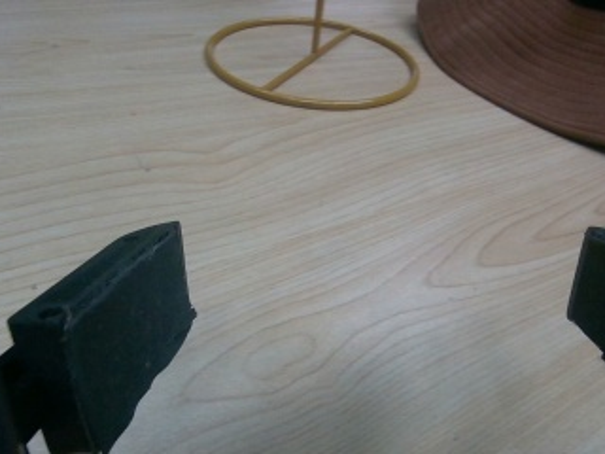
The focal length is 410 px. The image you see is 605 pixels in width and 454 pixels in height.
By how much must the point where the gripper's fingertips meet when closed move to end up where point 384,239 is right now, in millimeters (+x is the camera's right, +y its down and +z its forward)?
(16, -2, 68)

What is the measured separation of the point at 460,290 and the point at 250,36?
277 millimetres

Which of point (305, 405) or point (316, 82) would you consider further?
point (316, 82)

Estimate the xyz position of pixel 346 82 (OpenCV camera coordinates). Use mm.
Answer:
(33, -104, 294)

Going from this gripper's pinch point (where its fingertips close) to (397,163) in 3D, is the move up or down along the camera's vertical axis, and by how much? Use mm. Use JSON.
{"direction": "up", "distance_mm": 43}

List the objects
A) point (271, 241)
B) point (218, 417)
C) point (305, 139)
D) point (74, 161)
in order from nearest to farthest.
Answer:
point (218, 417) → point (271, 241) → point (74, 161) → point (305, 139)

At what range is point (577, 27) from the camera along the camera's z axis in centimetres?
25.9

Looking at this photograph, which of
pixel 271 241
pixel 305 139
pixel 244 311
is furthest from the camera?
pixel 305 139

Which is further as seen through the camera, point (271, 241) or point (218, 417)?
point (271, 241)

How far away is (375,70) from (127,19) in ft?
0.68

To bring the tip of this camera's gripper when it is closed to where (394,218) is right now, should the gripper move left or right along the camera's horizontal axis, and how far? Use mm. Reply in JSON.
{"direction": "right", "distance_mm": 23}

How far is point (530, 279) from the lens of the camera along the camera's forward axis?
168 mm

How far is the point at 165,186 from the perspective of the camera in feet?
0.65

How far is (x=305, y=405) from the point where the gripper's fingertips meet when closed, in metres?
0.05

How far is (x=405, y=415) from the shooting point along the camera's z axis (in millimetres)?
124

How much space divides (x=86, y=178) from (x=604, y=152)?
303 millimetres

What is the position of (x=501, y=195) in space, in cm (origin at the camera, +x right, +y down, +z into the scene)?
(10.6, -1.7, 20.9)

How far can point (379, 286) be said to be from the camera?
0.16 meters

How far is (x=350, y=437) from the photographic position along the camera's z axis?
119mm

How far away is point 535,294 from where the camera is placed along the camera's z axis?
0.16 m

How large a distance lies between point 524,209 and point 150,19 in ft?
1.07

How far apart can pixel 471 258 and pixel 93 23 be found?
33.4cm

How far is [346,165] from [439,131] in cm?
7.7

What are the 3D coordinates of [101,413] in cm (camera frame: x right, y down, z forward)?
(-3.1, 2.9, 6.7)

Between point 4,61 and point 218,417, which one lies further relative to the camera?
point 4,61

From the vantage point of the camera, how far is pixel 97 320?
6.6 cm

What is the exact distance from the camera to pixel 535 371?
136 millimetres
